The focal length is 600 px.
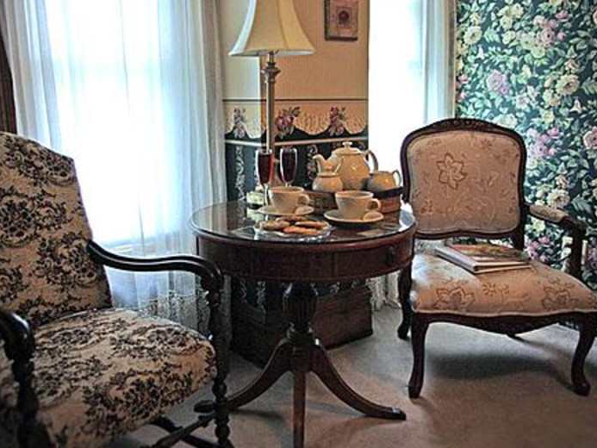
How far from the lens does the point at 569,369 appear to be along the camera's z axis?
2604mm

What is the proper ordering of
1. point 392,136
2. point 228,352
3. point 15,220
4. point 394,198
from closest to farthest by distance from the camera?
1. point 15,220
2. point 394,198
3. point 228,352
4. point 392,136

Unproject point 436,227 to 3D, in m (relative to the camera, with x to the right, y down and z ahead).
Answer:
(0.62, 0.02, 2.74)

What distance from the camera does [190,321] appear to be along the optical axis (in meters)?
2.70

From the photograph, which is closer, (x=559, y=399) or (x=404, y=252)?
(x=404, y=252)

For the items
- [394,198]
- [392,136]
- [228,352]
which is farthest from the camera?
[392,136]

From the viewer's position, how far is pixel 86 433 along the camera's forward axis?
139cm

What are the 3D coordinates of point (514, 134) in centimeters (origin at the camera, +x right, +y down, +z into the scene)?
(99, -41, 278)

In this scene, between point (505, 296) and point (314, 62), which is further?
point (314, 62)

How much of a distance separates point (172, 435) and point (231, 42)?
5.54ft

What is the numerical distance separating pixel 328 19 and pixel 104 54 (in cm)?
104

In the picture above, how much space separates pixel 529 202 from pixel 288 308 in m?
1.63

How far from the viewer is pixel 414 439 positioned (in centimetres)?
209

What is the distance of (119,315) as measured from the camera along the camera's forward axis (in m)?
1.86

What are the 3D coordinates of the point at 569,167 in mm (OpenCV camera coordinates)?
(1305, -272, 2946)

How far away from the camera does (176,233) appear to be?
8.51 ft

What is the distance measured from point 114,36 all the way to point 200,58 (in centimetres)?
40

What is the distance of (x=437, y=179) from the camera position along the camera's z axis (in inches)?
107

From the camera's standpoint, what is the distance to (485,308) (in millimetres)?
2310

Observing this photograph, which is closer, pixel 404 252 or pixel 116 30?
pixel 404 252

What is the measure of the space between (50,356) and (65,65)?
113 cm

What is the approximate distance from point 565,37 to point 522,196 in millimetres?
803

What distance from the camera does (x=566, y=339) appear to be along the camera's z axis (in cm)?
289
